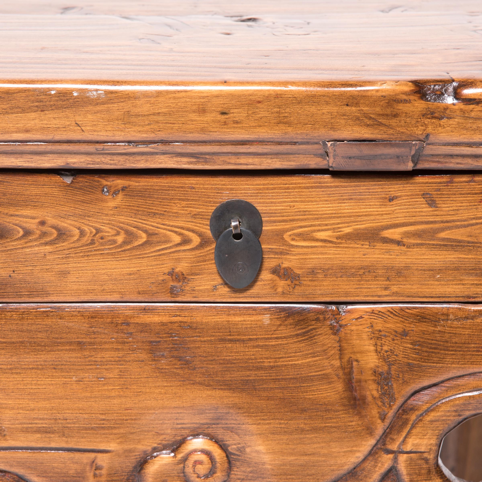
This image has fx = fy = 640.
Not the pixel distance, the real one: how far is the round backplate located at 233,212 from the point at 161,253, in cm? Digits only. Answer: 7
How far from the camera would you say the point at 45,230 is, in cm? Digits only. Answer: 50
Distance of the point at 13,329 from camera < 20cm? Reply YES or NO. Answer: NO
